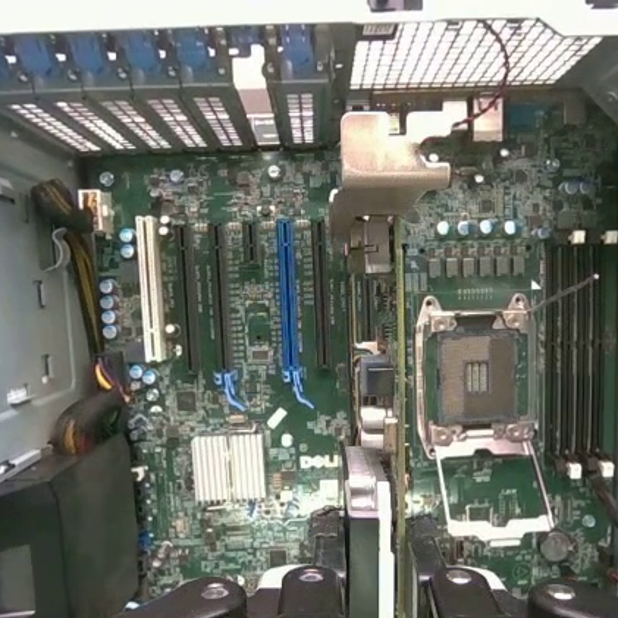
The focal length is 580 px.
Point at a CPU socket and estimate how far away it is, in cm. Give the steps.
Location: (476, 355)
Edges: (474, 310), (478, 449)
Apparent size = √((478 - 474)² + (449 - 310)²) = 139 px
Physical size ≈ 8.6 cm
Distance from the camera = focal length · physical size / apparent size = 580 · 8.6 / 139 = 35.9 cm
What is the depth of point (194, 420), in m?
0.357
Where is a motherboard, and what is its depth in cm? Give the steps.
Location: (247, 331)
Edges: (127, 377), (614, 341)
Apparent size = √((614 - 127)² + (377 - 341)²) = 488 px
Physical size ≈ 30.2 cm
Distance from the camera = focal length · physical size / apparent size = 580 · 30.2 / 488 = 35.9 cm
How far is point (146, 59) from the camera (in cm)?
22.6
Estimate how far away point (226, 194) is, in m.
0.345
